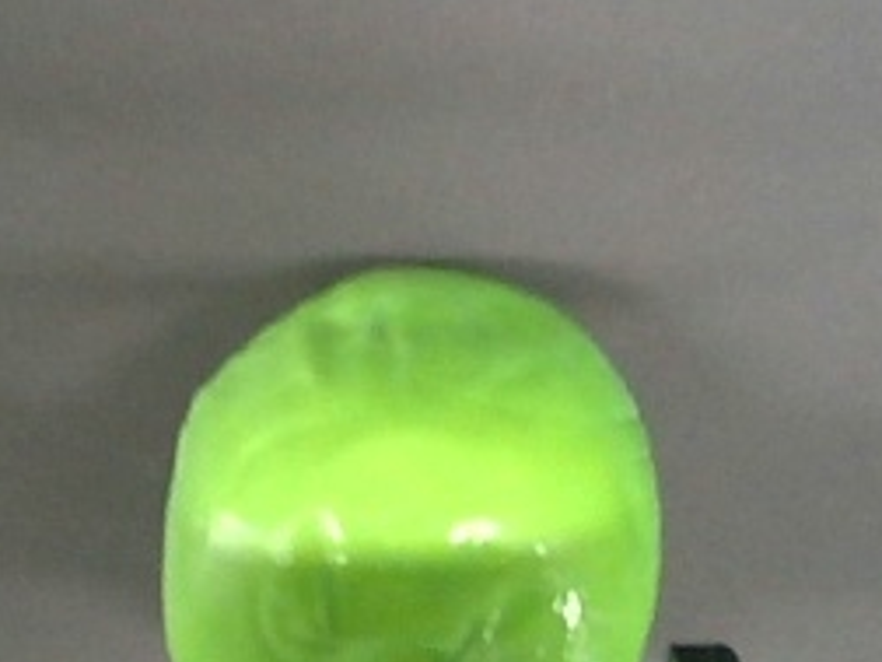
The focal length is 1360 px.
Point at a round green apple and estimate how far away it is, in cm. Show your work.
Location: (414, 495)
Opposite edges: (166, 544), (656, 544)
Apparent size = 656 - 166 = 490 px
Actual size ~ 6.9 cm
Distance = focal length * actual size / apparent size = 1360 * 6.9 / 490 = 19.2 cm
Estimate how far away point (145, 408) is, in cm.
24.3
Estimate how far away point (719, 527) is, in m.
0.250
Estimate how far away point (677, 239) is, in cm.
22.9
